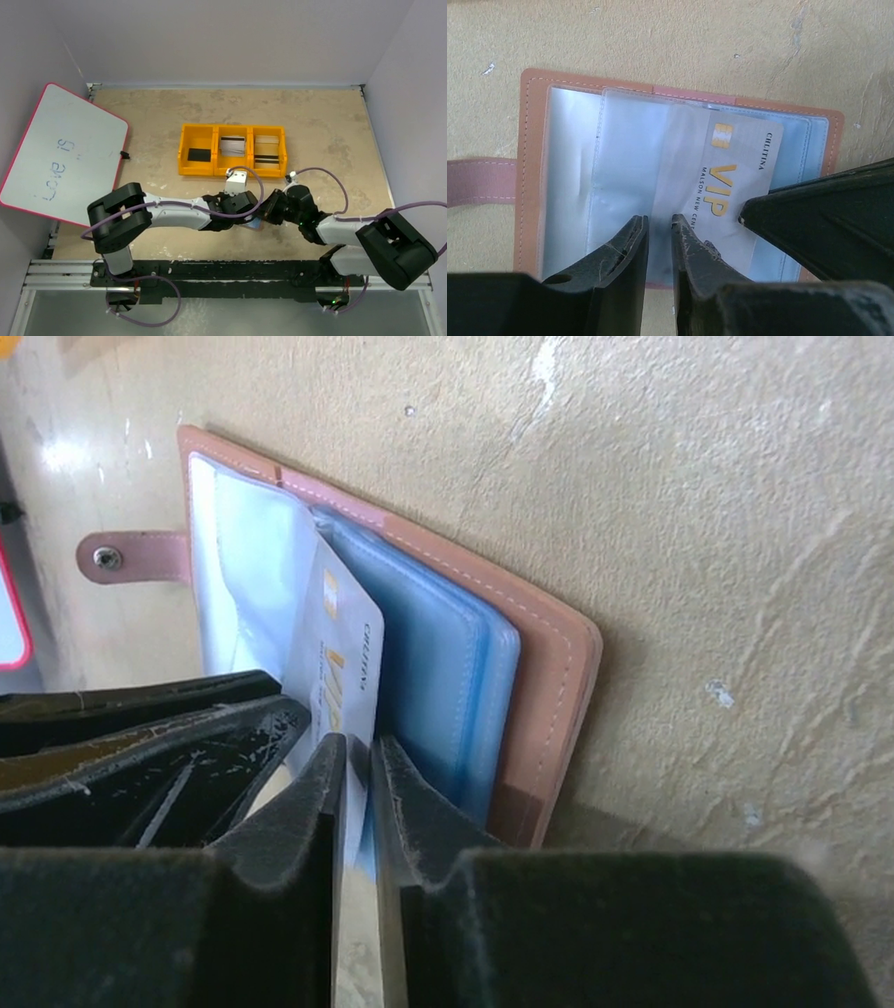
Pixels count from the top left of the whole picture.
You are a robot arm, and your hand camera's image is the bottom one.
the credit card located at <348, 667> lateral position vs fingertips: Left: 0.1 inches
